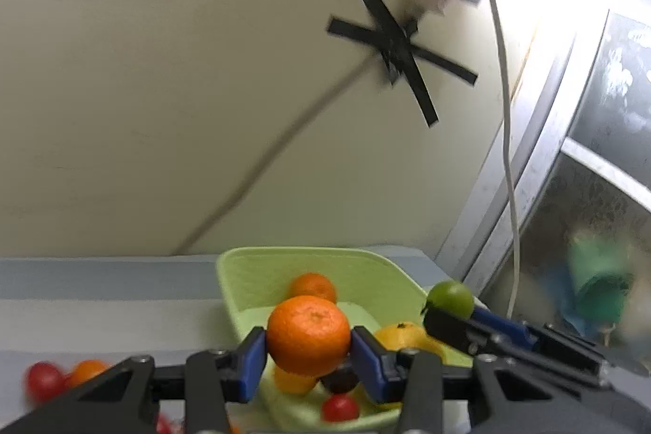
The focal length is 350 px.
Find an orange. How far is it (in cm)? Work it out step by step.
Position in the image: (308, 332)
Edges: (266, 329), (350, 343)
Span in pixels = √((350 - 266)² + (343 - 329)²) = 85 px
Actual span ≈ 3.2 cm
Depth = focal length · actual span / span in pixels = 350 · 3.2 / 85 = 13.2 cm
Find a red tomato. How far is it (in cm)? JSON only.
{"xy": [44, 377], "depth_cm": 14.9}
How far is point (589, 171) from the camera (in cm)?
41.0
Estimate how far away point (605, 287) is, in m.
0.405
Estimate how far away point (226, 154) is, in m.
0.321
